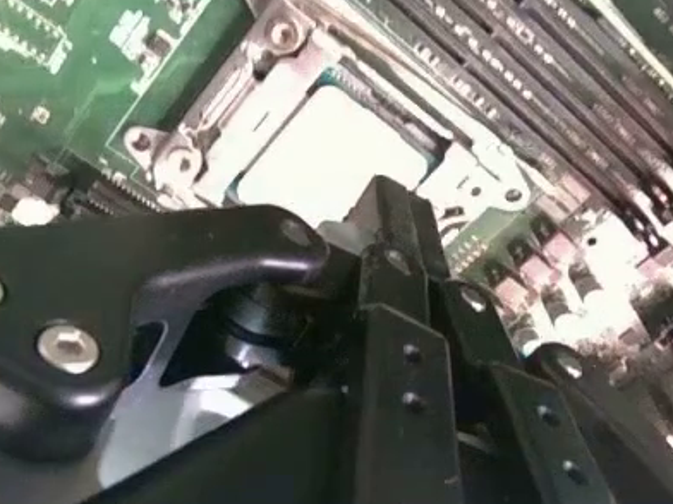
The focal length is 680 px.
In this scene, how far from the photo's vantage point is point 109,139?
0.643 ft

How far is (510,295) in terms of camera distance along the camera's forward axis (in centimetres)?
21.8

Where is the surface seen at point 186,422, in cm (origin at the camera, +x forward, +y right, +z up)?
(22.8, -5.0, -5.7)

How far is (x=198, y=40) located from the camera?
18.1 cm

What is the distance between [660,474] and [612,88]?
0.121 meters

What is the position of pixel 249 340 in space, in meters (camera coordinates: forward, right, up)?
(0.108, -0.014, -0.014)

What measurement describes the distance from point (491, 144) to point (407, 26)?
43 millimetres

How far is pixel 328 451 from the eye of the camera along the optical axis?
7.9 centimetres

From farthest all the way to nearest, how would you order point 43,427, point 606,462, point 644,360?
point 644,360, point 606,462, point 43,427

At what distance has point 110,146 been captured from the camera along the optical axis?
0.647 ft

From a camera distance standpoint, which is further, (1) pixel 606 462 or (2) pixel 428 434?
(1) pixel 606 462

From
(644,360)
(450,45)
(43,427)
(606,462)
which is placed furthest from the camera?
(644,360)

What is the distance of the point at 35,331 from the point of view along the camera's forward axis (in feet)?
0.234

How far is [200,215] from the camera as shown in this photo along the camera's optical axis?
104 millimetres

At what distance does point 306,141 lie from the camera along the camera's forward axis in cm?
18.8

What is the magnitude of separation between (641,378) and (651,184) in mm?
82

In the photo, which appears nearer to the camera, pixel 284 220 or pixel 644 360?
pixel 284 220

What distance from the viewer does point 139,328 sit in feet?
0.305

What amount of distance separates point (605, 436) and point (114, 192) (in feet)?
0.495

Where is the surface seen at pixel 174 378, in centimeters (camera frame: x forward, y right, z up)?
(10.3, -2.4, -1.9)

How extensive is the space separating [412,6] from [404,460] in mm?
133

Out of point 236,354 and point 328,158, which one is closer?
point 236,354
